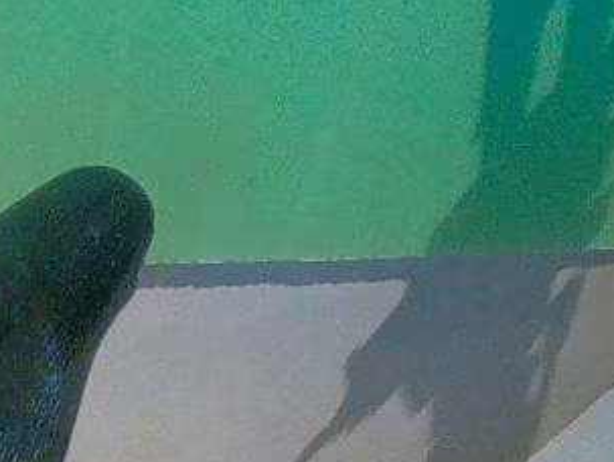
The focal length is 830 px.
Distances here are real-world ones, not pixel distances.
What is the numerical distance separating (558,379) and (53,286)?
1.603 feet

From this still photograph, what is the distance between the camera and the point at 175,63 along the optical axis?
245 mm

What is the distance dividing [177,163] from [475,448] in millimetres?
398

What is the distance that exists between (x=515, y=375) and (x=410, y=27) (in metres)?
0.30

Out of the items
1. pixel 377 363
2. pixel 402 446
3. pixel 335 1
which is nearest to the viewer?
pixel 335 1

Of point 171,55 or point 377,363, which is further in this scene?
point 377,363

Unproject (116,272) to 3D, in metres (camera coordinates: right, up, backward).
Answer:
(-0.021, -0.004, -0.091)

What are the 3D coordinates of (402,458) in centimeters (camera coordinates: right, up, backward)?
(6.4, -15.3, -57.5)

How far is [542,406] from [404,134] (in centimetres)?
33.0

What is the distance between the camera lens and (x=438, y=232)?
34.0cm

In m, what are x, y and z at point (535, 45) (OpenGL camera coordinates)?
(0.076, 0.061, -0.269)

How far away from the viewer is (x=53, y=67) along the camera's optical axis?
0.23 metres

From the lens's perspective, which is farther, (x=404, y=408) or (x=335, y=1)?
(x=404, y=408)

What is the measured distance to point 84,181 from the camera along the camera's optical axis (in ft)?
0.31

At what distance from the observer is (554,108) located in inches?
11.56

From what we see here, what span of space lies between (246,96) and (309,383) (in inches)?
8.47

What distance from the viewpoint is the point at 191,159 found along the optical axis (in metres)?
0.27

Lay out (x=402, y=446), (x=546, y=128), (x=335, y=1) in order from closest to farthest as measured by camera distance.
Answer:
1. (x=335, y=1)
2. (x=546, y=128)
3. (x=402, y=446)

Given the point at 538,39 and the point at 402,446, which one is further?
the point at 402,446

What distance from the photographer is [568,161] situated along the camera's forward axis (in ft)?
1.05

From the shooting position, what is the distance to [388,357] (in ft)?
1.42

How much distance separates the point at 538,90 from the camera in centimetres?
28.5
